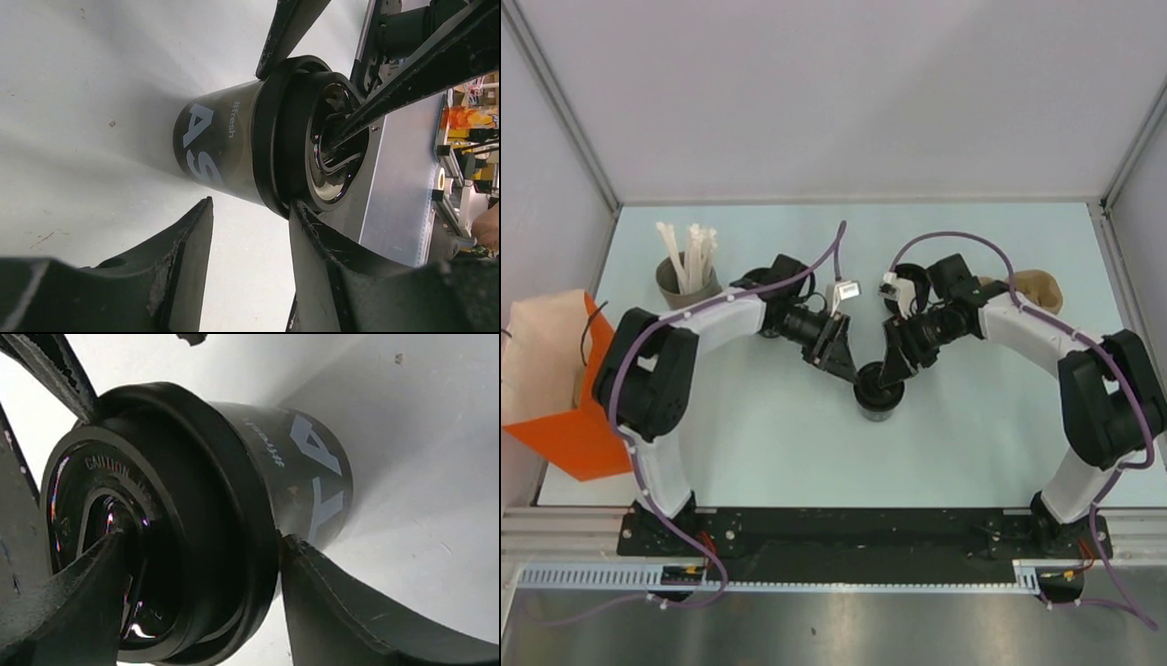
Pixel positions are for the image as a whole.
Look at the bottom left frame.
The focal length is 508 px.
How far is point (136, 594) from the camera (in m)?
0.140
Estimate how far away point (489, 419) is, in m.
0.175
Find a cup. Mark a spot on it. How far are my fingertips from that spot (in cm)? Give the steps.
Where the fingertips would meet: pixel (205, 543), depth: about 14.9 cm
Cup: pixel (307, 476), depth: about 16.2 cm
Ahead = object depth - fingertip depth = 16.2 - 14.9 = 1.3 cm
Right of the fingertips: about 3.3 cm
Down from the fingertips: about -2.0 cm
Distance = sqrt(ahead^2 + right^2 + down^2) = sqrt(1.3^2 + 3.3^2 + (-2.0)^2) = 4.1 cm
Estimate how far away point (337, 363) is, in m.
0.205
